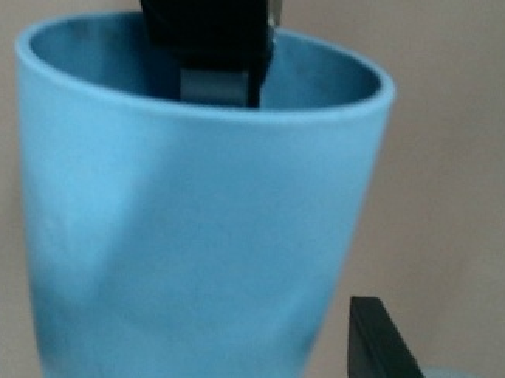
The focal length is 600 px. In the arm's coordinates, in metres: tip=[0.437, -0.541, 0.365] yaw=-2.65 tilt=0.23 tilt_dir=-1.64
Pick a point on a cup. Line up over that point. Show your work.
Cup: pixel (189, 226)
Where the gripper would land: (167, 312)
Error right in the image ≈ 0.007 m
Error up in the image ≈ 0.027 m
Image right, in the arm's axes = (cos(yaw), sin(yaw)) = (cos(-2.65), sin(-2.65)) = (-0.882, -0.472)
Image up, in the arm's axes = (-sin(yaw), cos(yaw)) = (0.472, -0.882)
Move = error right × image right + error up × image up = 0.007 × (-0.882, -0.472) + 0.027 × (0.472, -0.882) = (0.007, -0.027) m
Goal = tip + move = (0.437, -0.541) + (0.007, -0.027) = (0.444, -0.568) m
Distance to move = √(0.007² + (-0.027)²) = 0.028 m
Lined up before the move (within 0.02 m)? 0.028 ≥ 0.02, so no
